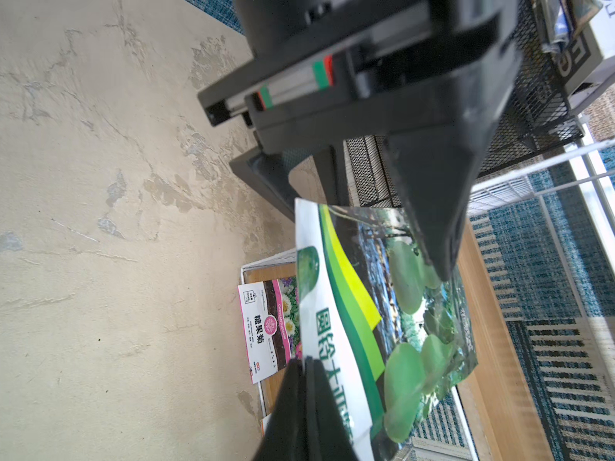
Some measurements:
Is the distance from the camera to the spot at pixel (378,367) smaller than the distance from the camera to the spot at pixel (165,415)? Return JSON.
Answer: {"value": true}
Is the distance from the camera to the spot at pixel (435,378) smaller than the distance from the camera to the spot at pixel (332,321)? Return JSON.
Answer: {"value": false}
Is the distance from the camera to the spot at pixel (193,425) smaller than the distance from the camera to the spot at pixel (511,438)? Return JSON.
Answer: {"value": false}
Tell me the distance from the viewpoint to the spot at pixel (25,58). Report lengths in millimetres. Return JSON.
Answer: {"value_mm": 254}
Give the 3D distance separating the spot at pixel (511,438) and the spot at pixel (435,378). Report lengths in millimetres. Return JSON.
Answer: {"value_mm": 133}
